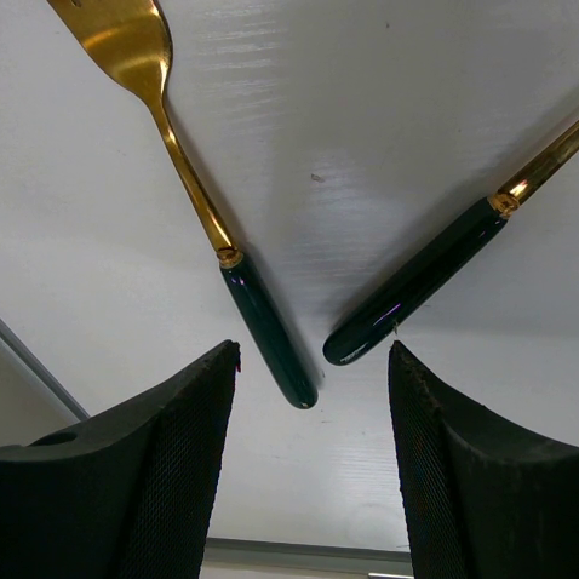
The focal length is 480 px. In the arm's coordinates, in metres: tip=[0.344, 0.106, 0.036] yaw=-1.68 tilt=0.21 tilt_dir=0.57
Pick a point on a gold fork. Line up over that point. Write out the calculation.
Gold fork: pixel (189, 182)
Going straight down, the gripper lands at: (321, 296)
Gap right in the picture ≈ -0.037 m
Gap up in the picture ≈ 0.045 m
Picture right, in the arm's axes = (cos(yaw), sin(yaw)) = (cos(-1.68), sin(-1.68)) = (-0.109, -0.994)
Picture up, in the arm's axes = (-sin(yaw), cos(yaw)) = (0.994, -0.109)
Move = gap right × picture right + gap up × picture up = -0.037 × (-0.109, -0.994) + 0.045 × (0.994, -0.109) = (0.049, 0.032) m
Goal = tip + move = (0.344, 0.106) + (0.049, 0.032) = (0.393, 0.138) m
Distance to move = √(0.049² + 0.032²) = 0.059 m
Lined up to begin with (within 0.02 m)? 0.059 ≥ 0.02, so no
